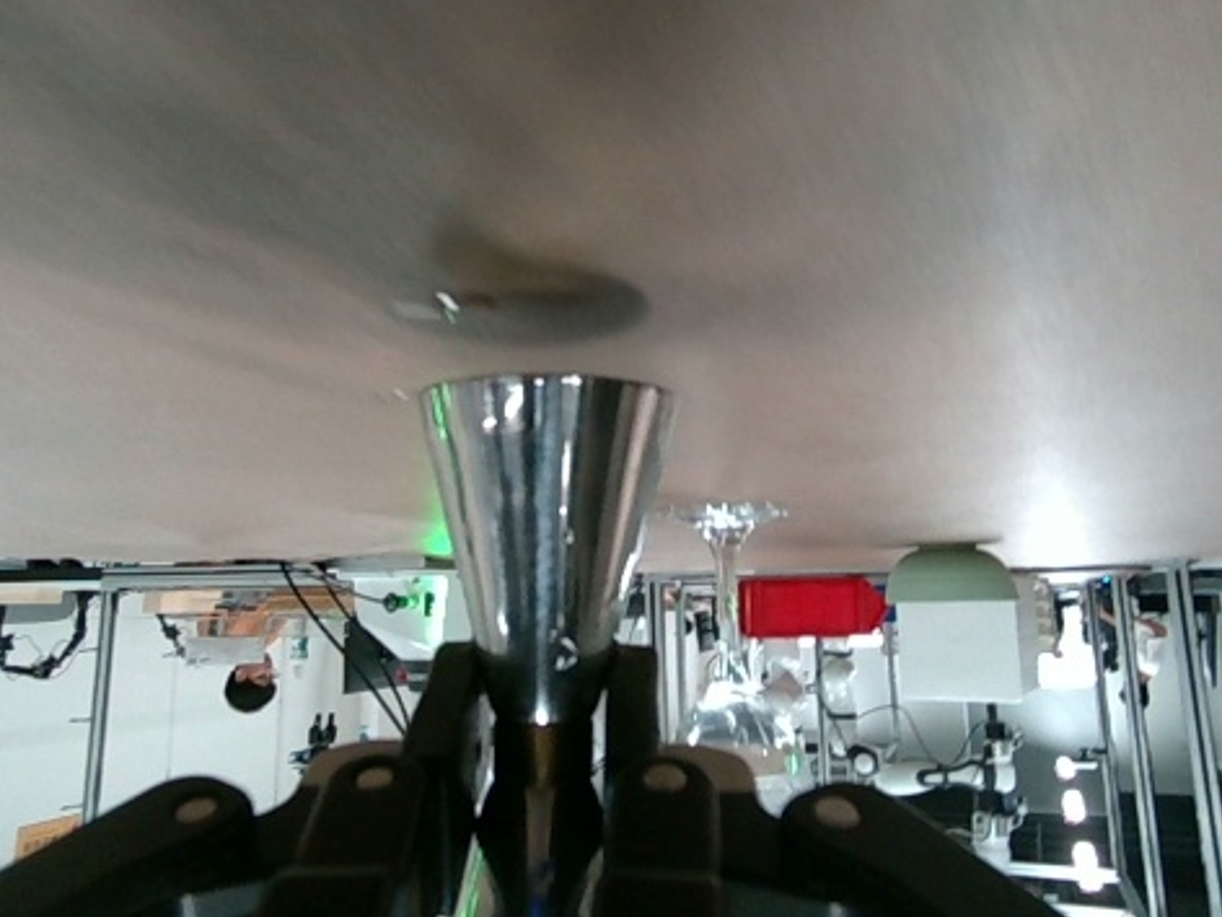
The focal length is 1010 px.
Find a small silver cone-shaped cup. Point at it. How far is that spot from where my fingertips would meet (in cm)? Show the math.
Where the fingertips would meet: at (543, 740), depth ~ 16.4 cm
Small silver cone-shaped cup: at (550, 459), depth ~ 13.7 cm
Ahead = object depth - fingertip depth = 13.7 - 16.4 = -2.7 cm
Right of the fingertips ~ 0.3 cm
Down from the fingertips ~ -4.9 cm
Distance = sqrt(ahead**2 + right**2 + down**2) = sqrt((-2.7)**2 + 0.3**2 + (-4.9)**2) = 5.6 cm
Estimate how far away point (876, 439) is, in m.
0.29
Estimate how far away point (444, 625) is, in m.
1.14
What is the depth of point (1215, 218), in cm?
12.2
